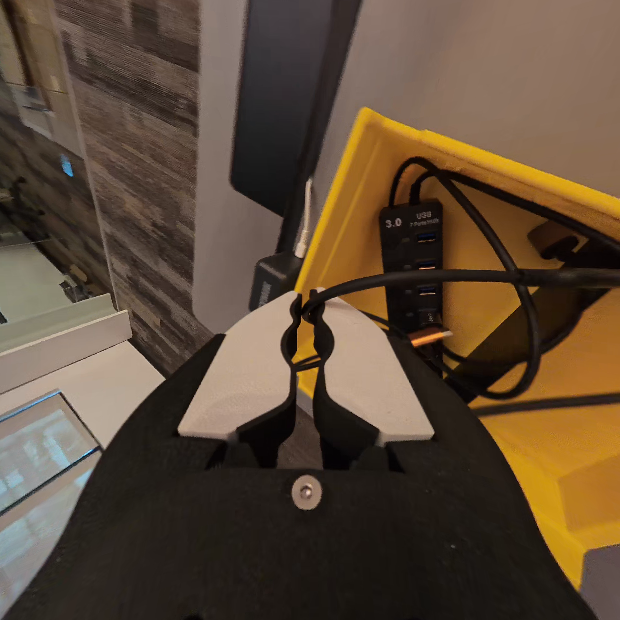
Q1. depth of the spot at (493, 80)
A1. The depth is 17.3 cm.

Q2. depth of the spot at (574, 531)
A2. The depth is 20.8 cm.

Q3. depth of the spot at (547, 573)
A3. The depth is 4.3 cm.

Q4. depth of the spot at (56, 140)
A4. The depth is 216.5 cm.

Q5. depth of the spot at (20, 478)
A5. The depth is 191.1 cm.

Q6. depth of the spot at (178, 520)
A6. The depth is 4.5 cm.

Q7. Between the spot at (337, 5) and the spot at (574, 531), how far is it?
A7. Just about 45.5 cm.

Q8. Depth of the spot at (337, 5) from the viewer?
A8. Depth: 20.2 cm.

